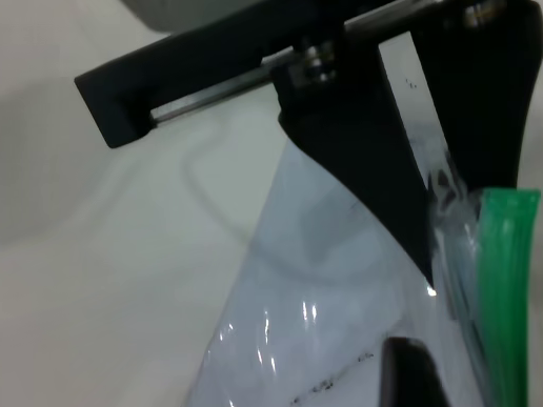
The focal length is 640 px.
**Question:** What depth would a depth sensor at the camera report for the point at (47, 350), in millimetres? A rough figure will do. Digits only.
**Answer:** 366

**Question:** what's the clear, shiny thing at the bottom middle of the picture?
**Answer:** it looks like a clear plastic bag.

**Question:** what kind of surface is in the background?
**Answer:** a plain, whitish surface

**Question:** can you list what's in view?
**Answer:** there's a black gripper with metal rods, a clear plastic bag, a green strip and a pale surface behind them.

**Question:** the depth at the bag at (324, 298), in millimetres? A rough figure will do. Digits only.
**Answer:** 313

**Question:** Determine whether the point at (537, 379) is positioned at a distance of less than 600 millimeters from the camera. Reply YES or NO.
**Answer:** YES

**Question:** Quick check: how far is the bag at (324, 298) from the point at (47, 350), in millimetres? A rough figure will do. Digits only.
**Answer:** 166

